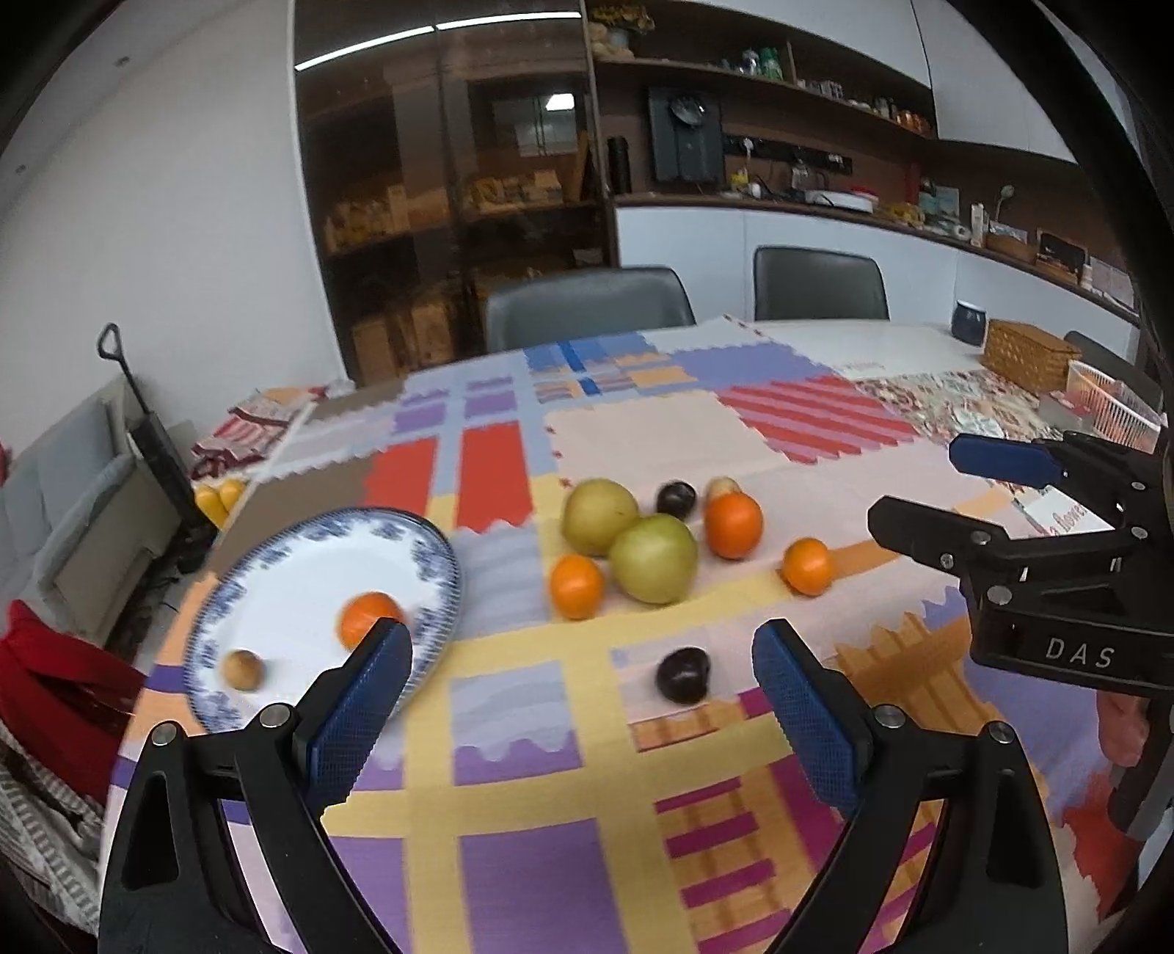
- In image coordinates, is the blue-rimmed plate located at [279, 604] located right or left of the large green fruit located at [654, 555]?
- Left
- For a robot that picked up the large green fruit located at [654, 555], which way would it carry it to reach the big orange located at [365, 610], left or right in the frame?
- Left
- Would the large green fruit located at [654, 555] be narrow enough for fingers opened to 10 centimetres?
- Yes
